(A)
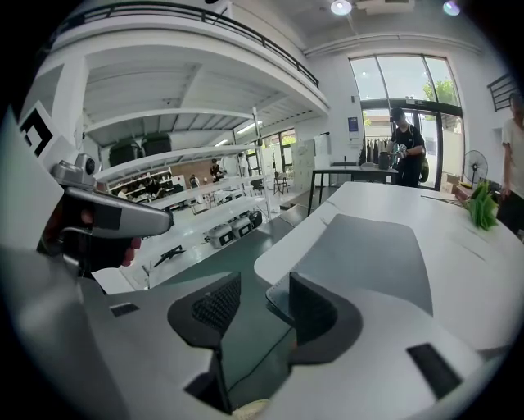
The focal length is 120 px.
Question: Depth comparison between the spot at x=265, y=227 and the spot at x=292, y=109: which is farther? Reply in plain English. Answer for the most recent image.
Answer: The spot at x=292, y=109 is more distant.

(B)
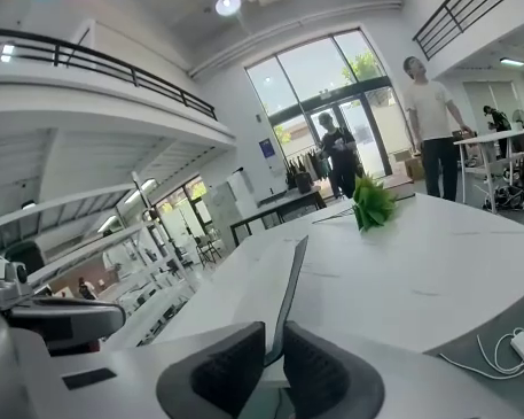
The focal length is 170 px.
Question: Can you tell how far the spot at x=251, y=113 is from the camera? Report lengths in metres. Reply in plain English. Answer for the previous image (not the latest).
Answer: Maybe 3.21 m.

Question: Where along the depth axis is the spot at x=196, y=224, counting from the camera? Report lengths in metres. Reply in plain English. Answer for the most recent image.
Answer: Roughly 5.80 m.

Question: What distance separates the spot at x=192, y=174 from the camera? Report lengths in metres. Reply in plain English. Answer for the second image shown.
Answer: 5.27 m.

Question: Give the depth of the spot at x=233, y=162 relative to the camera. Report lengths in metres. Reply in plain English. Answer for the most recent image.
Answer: Maybe 4.97 m.

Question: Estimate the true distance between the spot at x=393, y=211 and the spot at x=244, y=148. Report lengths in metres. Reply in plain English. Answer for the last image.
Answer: Straight line: 4.82 m.

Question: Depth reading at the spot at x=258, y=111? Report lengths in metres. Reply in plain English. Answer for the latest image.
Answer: Maybe 4.58 m.

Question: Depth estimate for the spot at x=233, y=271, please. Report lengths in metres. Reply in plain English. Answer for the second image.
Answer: About 0.52 m.

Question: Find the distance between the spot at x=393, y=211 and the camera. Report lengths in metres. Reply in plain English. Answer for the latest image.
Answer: The depth is 0.40 m.

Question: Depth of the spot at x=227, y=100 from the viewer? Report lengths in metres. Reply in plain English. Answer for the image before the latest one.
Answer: About 2.36 m from the camera.

